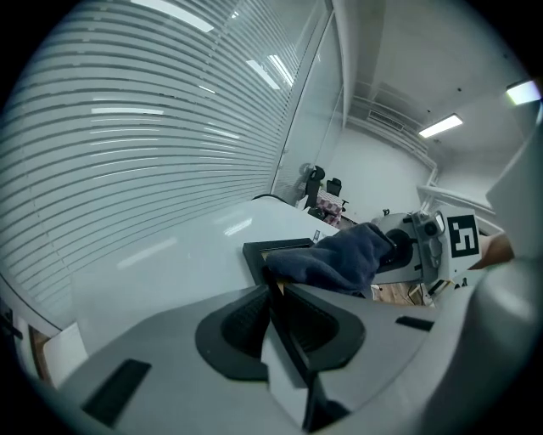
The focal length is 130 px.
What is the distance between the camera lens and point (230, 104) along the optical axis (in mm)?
307

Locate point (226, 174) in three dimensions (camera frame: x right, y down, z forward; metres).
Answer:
(-0.175, -0.166, 0.454)

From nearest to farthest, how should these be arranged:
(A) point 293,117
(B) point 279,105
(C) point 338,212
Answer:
(B) point 279,105, (A) point 293,117, (C) point 338,212

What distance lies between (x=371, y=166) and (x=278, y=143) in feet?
9.221

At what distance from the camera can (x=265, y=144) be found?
1.852ft

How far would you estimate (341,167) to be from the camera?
257.4cm

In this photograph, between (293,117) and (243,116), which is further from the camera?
(293,117)

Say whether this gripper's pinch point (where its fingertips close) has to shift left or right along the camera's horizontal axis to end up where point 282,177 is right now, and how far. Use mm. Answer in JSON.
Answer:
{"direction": "right", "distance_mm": 64}

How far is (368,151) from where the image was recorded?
2.251 meters

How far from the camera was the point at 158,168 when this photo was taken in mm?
235

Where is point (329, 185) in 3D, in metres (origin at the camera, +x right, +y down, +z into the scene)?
(1.220, -0.715, 2.596)

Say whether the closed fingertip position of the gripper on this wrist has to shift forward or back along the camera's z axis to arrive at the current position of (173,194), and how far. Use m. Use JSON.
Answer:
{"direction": "forward", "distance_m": 0.193}

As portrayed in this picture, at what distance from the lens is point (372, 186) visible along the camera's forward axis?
241.5cm

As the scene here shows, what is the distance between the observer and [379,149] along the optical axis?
213.3 centimetres

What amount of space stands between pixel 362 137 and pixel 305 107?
2595 millimetres

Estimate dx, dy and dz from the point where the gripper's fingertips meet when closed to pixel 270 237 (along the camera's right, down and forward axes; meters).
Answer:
(-0.013, -0.022, 0.100)

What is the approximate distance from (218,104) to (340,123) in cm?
255.0

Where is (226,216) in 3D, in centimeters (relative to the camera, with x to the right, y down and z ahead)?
(-8.5, -0.4, 22.4)

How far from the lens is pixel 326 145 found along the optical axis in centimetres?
161.1

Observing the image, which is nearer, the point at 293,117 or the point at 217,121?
the point at 217,121

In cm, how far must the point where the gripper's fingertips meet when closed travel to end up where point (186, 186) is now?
37.4

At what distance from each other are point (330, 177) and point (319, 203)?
1434 millimetres

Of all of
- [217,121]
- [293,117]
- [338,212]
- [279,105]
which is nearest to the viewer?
[217,121]

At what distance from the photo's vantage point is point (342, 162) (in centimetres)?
253.5

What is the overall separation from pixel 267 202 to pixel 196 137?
27.1cm

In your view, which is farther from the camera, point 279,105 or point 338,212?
point 338,212

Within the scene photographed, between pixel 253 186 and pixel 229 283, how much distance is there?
0.581 metres
